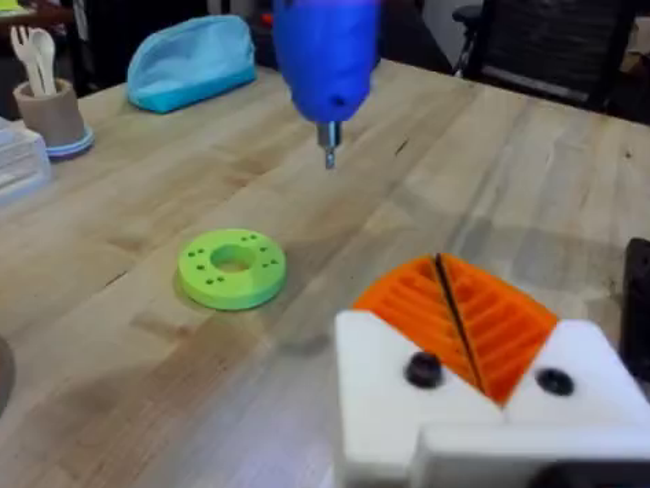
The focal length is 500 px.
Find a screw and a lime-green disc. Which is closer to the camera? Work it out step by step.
Screw: pixel (422, 371), depth ~ 11.1 cm
Lime-green disc: pixel (230, 261), depth ~ 43.5 cm
Comparison: 11.1 < 43.5
Closer to the camera: screw
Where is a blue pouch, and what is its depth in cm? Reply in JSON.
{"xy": [191, 63], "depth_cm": 69.1}
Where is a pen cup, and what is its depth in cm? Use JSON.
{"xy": [50, 112], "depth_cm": 52.6}
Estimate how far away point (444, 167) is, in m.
0.622
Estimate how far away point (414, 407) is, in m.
0.105
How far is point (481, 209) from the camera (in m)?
0.552
